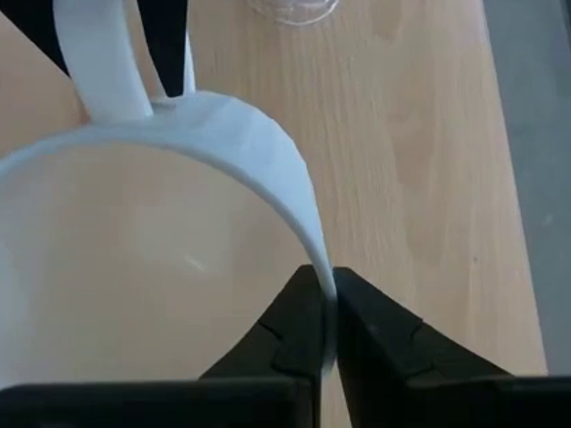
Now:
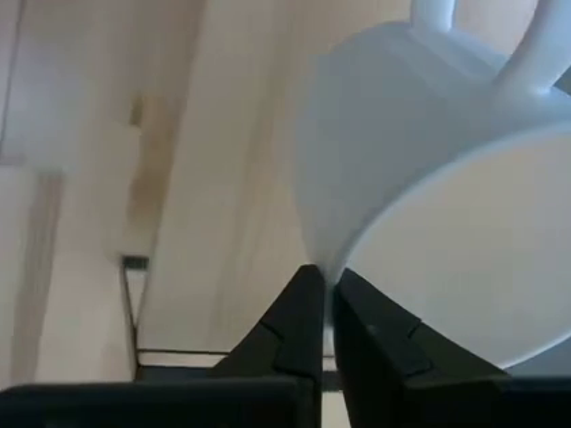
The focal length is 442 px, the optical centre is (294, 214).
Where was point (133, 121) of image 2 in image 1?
hidden
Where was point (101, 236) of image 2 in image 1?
hidden
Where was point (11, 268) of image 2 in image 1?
out of view
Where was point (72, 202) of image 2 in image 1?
hidden
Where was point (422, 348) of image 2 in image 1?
on the gripper
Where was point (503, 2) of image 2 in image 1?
[461, 99]
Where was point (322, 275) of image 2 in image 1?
on the gripper
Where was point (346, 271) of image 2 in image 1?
on the gripper
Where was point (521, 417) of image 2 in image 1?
on the gripper
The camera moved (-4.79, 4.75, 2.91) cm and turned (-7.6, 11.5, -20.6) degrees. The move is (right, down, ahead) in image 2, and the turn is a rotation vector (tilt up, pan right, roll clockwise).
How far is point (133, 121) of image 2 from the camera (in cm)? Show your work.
Match in image 1: hidden, so can't triangulate
Depth by eye ≈ 32.5 cm
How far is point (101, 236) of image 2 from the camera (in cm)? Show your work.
Match in image 1: hidden, so can't triangulate
Depth by eye ≈ 32.8 cm
